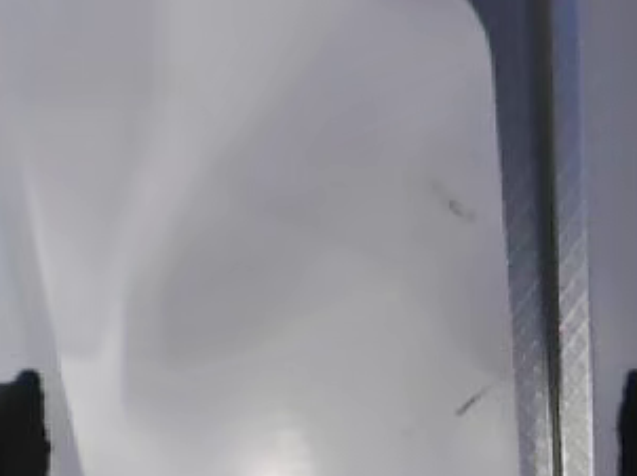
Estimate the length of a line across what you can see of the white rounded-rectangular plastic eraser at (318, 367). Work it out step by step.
Actual span ≈ 6.0 cm
Edges: (67, 385), (509, 354)
Apparent span = sqrt((509 - 67)^2 + (385 - 354)^2) = 443 px
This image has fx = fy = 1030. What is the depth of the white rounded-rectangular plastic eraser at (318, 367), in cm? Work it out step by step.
Distance from the camera = focal length * actual span / apparent span = 1030 * 6.0 / 443 = 14.0 cm
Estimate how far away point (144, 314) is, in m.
0.138
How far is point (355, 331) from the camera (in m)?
0.138
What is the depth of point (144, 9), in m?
0.130
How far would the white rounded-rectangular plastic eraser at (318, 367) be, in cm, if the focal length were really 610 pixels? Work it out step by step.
Distance from the camera = focal length * actual span / apparent span = 610 * 6.0 / 443 = 8.3 cm
